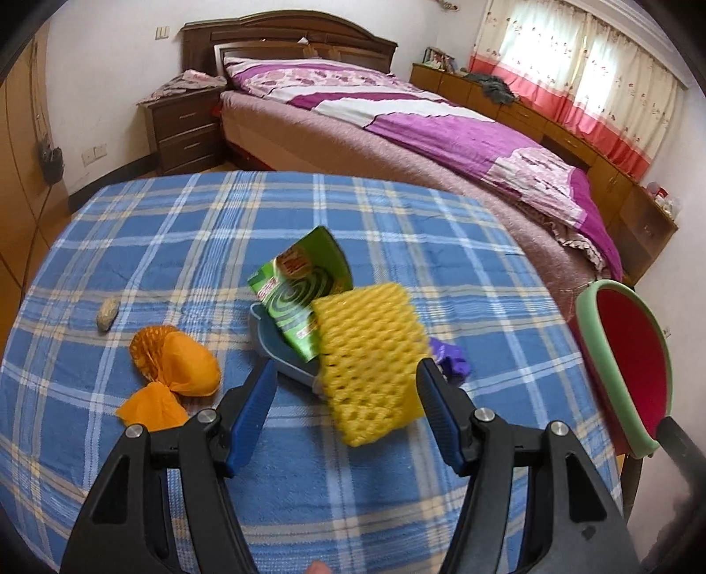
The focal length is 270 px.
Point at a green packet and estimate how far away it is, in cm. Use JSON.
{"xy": [312, 270], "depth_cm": 16.2}
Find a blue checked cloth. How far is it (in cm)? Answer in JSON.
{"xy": [177, 247], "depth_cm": 19.6}
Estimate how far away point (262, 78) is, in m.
1.11
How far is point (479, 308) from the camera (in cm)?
21.0
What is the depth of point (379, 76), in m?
1.66
